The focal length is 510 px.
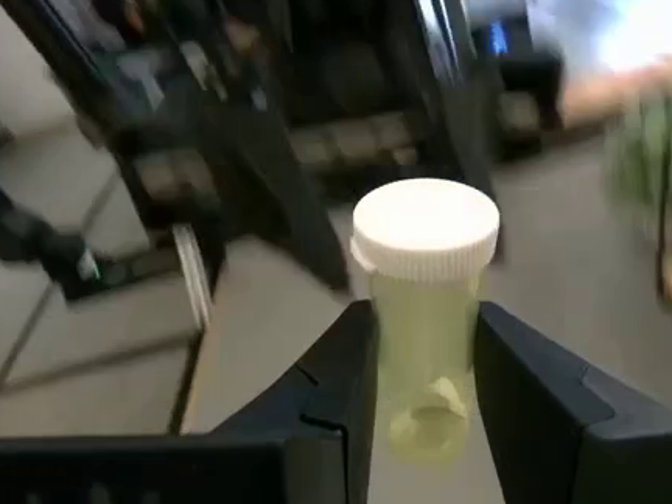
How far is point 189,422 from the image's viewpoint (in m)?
0.59

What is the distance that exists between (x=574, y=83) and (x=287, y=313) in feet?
1.80

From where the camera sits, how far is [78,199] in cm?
307.7

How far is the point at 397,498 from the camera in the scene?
0.44 meters

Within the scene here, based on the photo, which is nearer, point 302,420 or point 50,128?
point 302,420

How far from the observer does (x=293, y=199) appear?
0.562ft

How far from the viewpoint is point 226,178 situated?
19.2 centimetres

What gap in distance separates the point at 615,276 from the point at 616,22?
2.75 meters

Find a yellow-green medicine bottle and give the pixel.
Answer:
[422,353]

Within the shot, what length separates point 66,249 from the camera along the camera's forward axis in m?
0.78

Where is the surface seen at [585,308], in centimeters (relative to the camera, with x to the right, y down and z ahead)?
(25.0, 5.7, 48.3)

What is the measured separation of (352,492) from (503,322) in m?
0.04

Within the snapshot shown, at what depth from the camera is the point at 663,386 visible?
15.86 inches

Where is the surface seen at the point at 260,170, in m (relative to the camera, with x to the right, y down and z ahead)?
(-0.026, -0.029, 0.179)

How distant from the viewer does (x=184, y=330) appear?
720mm

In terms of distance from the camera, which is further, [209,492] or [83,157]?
[83,157]

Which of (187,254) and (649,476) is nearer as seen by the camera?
(649,476)

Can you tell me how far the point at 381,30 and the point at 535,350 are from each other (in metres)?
0.17
